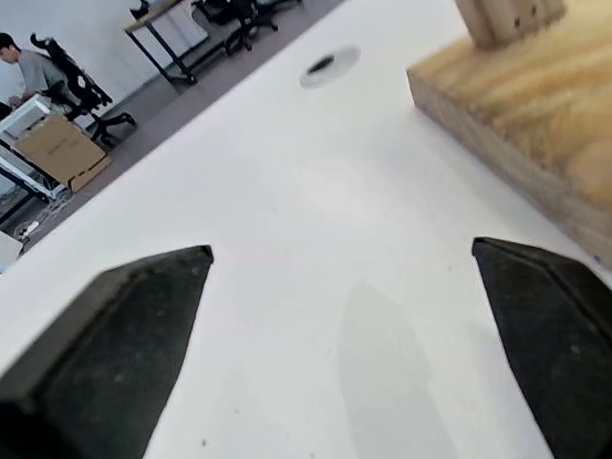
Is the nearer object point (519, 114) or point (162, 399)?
point (162, 399)

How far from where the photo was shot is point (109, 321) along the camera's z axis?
60mm

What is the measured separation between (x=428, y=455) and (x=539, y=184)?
9.7cm

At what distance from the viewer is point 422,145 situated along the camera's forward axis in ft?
0.60

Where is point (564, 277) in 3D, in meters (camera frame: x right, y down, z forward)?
(0.049, 0.009, 0.061)

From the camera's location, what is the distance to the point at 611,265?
3.84 inches

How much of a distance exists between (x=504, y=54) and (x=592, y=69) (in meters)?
0.05

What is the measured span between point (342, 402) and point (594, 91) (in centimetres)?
14.5

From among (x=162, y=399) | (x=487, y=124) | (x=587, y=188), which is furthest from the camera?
(x=487, y=124)

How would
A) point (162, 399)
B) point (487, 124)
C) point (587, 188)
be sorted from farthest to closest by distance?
point (487, 124) → point (587, 188) → point (162, 399)

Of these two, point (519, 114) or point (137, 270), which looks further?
point (519, 114)

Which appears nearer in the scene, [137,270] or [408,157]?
[137,270]

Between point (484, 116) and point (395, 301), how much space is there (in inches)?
3.43

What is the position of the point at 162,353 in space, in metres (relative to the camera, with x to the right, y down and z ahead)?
(-0.030, 0.026, 0.071)

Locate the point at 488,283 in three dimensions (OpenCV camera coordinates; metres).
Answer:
(0.049, 0.014, 0.086)

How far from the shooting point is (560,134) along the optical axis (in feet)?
0.37

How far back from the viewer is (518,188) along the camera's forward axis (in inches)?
5.18

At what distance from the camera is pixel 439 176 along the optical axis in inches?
6.38

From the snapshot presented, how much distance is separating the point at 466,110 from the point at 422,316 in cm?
9.7

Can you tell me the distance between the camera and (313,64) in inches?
13.52

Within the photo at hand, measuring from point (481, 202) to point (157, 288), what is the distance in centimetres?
12.8

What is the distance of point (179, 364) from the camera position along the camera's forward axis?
0.08 m

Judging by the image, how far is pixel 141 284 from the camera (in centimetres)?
6.9
